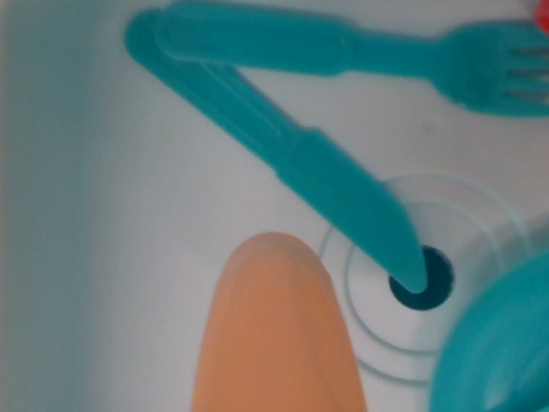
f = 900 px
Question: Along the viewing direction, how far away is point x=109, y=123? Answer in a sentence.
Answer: It's about 0.246 meters away.

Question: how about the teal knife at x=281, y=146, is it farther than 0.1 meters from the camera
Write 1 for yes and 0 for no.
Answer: 1

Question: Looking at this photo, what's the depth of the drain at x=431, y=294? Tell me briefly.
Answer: Around 0.253 meters.

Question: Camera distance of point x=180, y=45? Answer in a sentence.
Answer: It's 0.240 meters away.

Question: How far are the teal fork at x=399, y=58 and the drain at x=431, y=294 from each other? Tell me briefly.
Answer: Somewhere around 0.067 meters.

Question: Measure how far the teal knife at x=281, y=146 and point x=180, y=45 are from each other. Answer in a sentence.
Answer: That's roughly 0.039 meters.

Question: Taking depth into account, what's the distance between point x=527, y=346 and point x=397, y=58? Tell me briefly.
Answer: Best guess: 0.083 meters.

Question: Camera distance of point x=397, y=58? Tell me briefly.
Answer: Around 0.240 meters.

